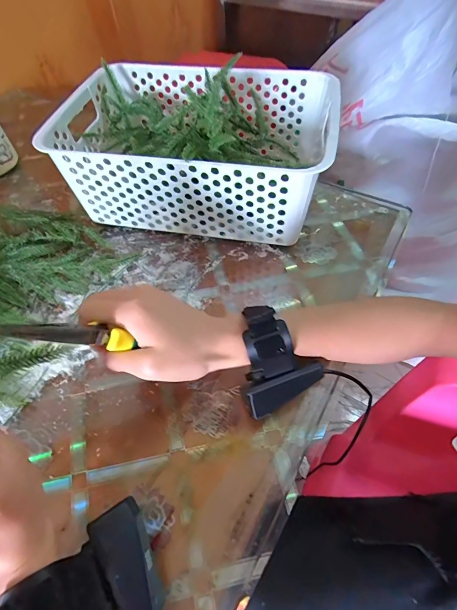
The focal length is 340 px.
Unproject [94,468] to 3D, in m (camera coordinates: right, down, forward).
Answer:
(-0.112, 0.137, 0.282)

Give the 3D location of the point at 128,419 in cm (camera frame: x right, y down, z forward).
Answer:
(-9.0, 10.3, 30.3)

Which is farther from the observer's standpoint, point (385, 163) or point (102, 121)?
point (385, 163)

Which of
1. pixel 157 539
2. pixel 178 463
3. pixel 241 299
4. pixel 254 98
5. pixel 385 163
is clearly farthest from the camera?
pixel 385 163

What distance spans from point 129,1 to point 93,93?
631 millimetres

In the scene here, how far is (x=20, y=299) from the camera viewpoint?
1.232ft

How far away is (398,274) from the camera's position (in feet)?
2.641

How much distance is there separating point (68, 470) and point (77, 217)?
30.7 cm

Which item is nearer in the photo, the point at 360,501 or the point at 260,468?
the point at 260,468

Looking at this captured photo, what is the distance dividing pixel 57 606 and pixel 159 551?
81 mm

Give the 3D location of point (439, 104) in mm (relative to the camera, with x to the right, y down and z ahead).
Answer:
(395, -375, 631)

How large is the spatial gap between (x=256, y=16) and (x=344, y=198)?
3.298 feet

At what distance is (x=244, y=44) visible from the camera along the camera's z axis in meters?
1.223

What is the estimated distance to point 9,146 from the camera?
50.5cm

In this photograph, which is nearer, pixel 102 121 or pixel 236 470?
pixel 236 470

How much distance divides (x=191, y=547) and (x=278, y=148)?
1.400 feet

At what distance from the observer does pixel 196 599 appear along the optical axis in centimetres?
23.5

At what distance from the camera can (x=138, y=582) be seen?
209mm

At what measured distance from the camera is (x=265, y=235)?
389 mm

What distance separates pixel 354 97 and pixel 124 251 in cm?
49.9

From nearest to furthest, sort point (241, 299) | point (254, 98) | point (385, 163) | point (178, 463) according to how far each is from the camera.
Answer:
point (178, 463) < point (241, 299) < point (254, 98) < point (385, 163)

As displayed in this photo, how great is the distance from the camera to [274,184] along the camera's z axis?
323 millimetres

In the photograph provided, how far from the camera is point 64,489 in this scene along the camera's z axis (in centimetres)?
27.4
